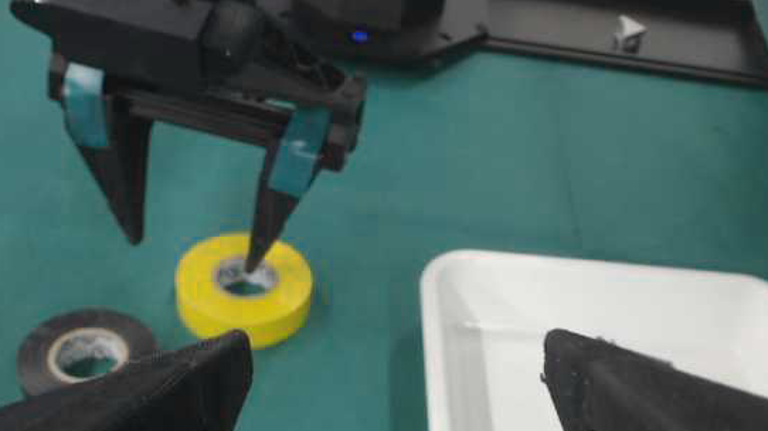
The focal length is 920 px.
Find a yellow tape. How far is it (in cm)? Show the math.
Pixel: (240, 308)
Edges: (174, 275), (309, 303)
Apparent size = √((309 - 174)² + (303 - 275)²) = 138 px
Physical size ≈ 7.0 cm
Distance from the camera = focal length · physical size / apparent size = 920 · 7.0 / 138 = 46.7 cm
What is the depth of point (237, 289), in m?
0.50
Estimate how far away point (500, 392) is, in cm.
48.9
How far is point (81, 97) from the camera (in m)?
0.37
